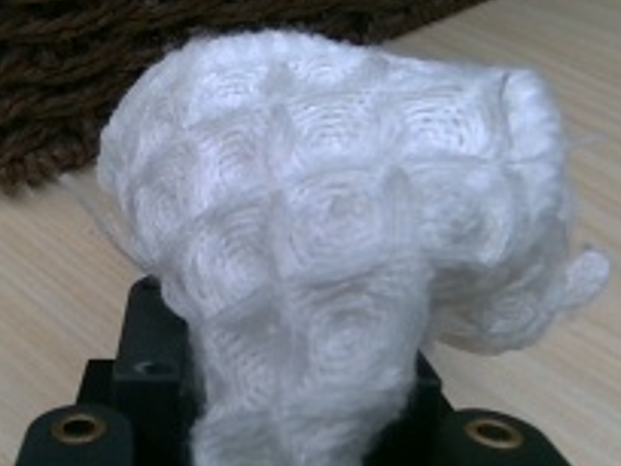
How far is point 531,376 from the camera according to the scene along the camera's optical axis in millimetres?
174

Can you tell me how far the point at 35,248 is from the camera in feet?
0.543

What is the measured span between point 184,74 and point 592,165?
6.69 inches

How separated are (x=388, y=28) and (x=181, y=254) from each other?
0.576 ft

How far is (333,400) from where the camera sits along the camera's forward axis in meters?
0.072

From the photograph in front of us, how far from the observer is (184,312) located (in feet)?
0.268

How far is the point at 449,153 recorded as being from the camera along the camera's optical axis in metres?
0.079

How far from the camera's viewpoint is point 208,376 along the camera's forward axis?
7.8cm

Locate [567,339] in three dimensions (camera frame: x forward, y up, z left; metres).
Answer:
(0.182, -0.028, -0.064)

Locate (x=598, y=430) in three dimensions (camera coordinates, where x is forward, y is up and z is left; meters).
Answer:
(0.168, -0.047, -0.066)

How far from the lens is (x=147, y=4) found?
165 mm

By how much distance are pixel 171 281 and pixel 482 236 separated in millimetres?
37

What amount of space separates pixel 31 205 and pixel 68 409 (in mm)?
118

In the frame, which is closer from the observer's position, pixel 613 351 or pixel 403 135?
pixel 403 135

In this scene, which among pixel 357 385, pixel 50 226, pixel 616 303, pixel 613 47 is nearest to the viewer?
pixel 357 385

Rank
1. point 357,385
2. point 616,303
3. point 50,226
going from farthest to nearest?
point 616,303 > point 50,226 > point 357,385

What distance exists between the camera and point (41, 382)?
14.5 centimetres

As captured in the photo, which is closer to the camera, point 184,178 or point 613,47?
point 184,178

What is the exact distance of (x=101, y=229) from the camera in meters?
0.171

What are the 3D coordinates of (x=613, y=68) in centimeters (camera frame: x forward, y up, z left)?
(25.3, 5.6, -10.1)

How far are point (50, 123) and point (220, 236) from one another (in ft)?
0.371

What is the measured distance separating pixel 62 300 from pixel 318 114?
106 millimetres

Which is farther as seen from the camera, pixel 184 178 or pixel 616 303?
pixel 616 303
